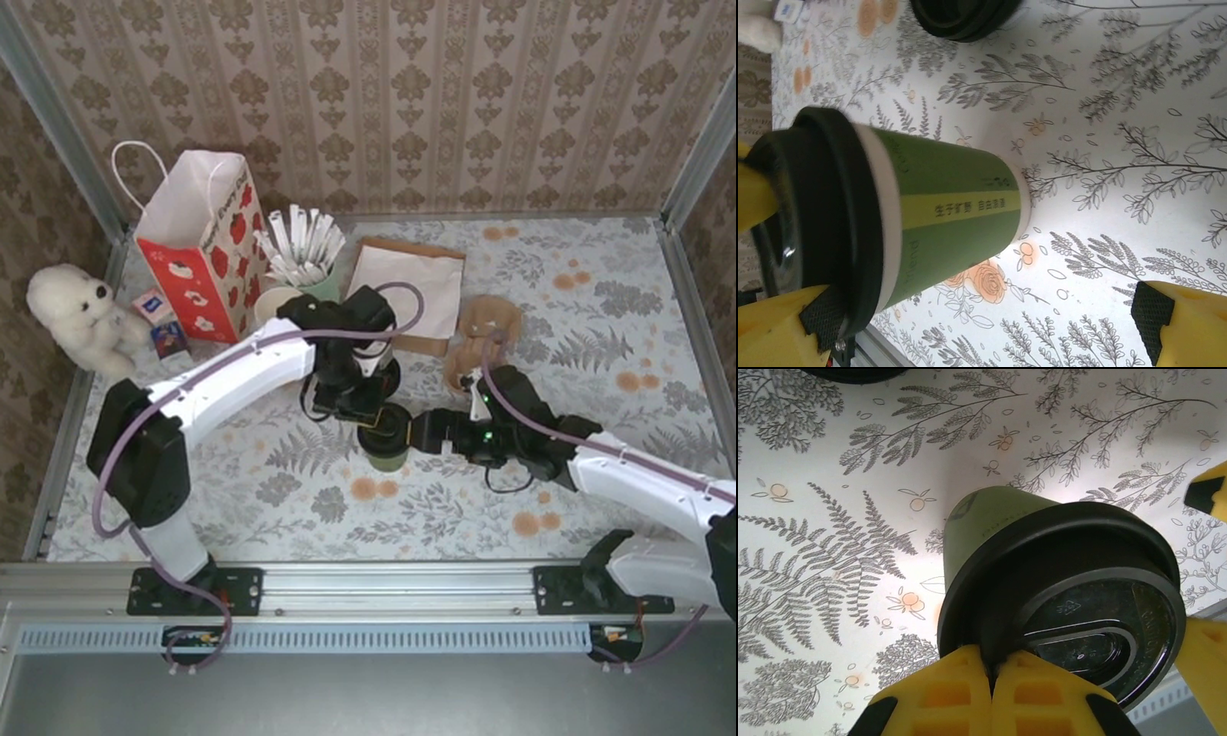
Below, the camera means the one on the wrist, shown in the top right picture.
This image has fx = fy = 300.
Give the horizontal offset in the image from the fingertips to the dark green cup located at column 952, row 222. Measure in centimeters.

It comes to 1.4 centimeters left.

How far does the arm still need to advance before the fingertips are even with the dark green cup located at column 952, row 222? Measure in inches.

The dark green cup located at column 952, row 222: 1.2 inches.

